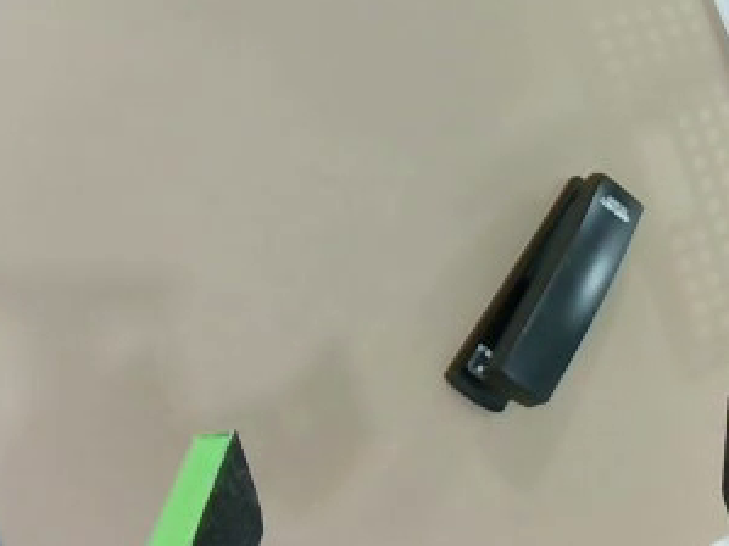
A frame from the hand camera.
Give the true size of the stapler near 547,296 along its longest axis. 12.0 cm
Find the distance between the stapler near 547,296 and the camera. 37.7 cm
